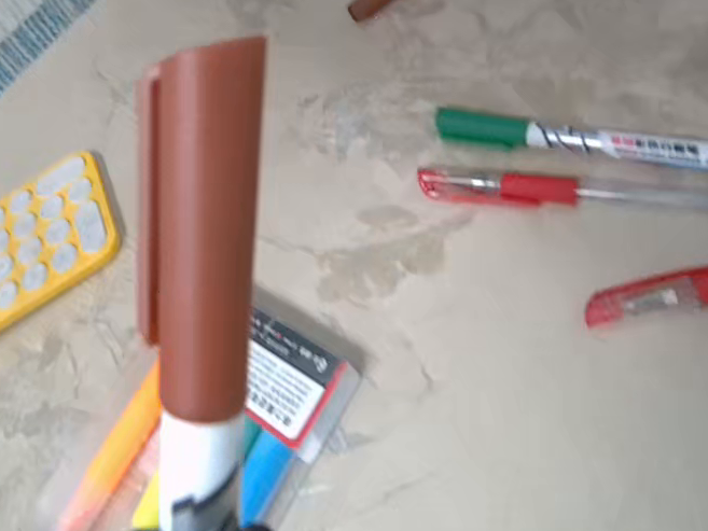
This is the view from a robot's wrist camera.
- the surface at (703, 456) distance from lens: 27.5 cm
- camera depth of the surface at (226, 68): 7.5 cm
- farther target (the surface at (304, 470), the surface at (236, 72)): The surface at (304, 470)
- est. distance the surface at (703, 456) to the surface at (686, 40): 16.4 cm
